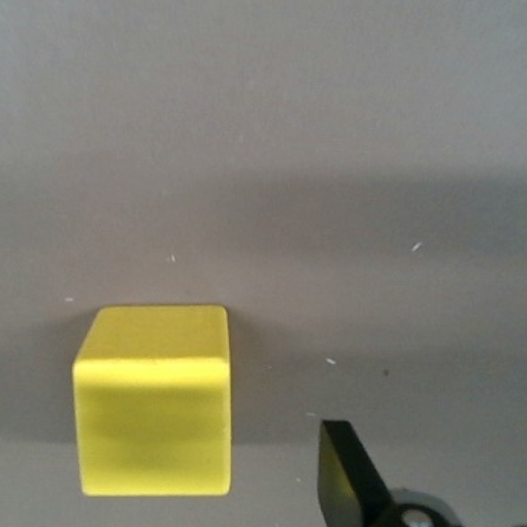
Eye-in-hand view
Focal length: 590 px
Q1. For a two-finger grasp, how wide is the block (cm)?
A1. 4.9

Q2. the depth at the block (cm)?
A2. 18.9

